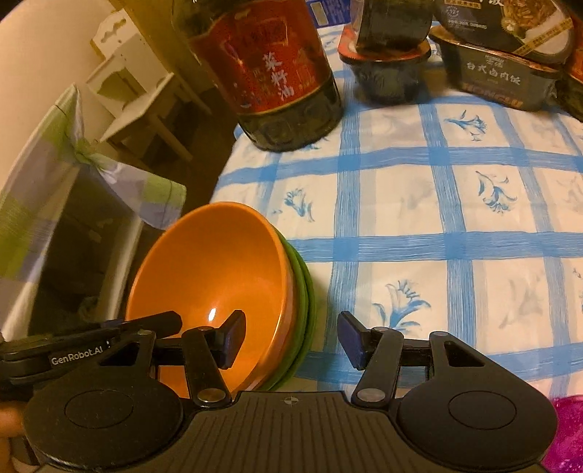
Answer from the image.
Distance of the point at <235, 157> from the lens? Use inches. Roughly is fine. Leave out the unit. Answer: 16
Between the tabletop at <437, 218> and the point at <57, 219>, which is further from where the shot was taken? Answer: point at <57, 219>
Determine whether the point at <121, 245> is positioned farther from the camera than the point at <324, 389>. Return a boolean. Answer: true
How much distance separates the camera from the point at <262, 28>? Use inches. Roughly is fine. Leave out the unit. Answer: 8
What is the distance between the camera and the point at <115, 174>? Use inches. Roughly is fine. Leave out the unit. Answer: 22
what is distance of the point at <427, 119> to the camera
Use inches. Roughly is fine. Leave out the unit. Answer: 12
